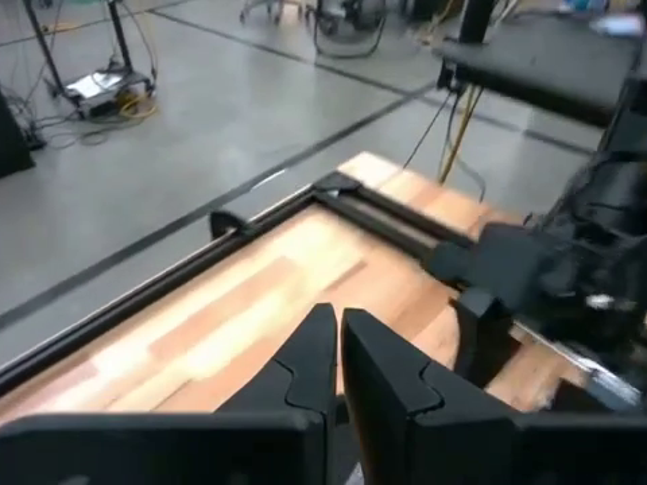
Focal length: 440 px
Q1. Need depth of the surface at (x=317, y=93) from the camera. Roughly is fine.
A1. 305cm

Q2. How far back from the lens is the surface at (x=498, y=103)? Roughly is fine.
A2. 295cm

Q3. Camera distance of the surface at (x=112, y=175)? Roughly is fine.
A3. 231cm

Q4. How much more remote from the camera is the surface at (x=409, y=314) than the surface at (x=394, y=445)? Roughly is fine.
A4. 47cm

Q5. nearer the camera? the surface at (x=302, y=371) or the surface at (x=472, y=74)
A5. the surface at (x=302, y=371)

